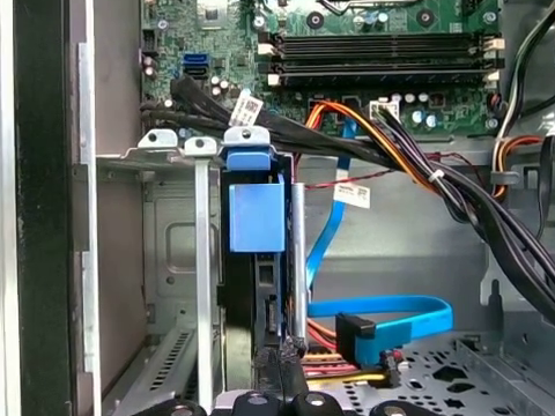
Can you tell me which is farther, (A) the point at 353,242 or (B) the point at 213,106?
(A) the point at 353,242

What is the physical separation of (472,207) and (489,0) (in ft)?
0.51

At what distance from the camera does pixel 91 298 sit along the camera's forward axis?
164mm

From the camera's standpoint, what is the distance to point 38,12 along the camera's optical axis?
0.496 feet

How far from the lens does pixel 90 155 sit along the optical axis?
16.1 centimetres

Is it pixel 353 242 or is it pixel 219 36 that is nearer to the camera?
pixel 219 36

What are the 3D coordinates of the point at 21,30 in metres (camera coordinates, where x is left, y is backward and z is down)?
(0.089, -0.151, -0.062)

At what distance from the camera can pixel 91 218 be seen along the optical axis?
16.3 centimetres

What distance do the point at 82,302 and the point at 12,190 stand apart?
0.693 ft

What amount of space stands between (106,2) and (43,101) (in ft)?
0.38

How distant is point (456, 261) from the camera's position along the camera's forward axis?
33.8cm

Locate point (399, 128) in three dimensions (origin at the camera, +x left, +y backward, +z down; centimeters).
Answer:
(-7.1, -26.9, -4.6)

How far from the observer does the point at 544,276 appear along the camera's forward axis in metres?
0.24

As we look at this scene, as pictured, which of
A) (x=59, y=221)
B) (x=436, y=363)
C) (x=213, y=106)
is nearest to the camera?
(x=59, y=221)

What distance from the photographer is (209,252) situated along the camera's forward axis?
0.18m

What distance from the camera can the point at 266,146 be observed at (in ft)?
0.57

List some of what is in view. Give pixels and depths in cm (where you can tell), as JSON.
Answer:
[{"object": "disk", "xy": [254, 217], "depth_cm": 17.5}, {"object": "flat blue cable", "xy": [433, 317]}, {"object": "cage", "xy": [169, 288], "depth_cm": 32.6}]

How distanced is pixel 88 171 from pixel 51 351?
6.5 centimetres
